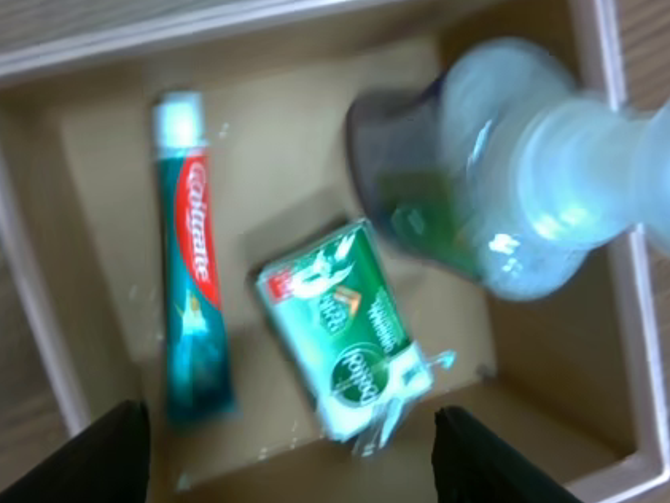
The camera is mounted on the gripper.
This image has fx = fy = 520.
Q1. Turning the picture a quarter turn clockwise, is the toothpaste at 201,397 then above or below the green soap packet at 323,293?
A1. Above

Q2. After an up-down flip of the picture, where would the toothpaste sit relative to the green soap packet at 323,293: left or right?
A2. Left

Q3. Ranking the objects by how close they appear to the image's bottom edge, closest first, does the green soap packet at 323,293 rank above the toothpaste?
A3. No

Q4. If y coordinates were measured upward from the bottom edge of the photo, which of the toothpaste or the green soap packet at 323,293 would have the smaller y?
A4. The toothpaste

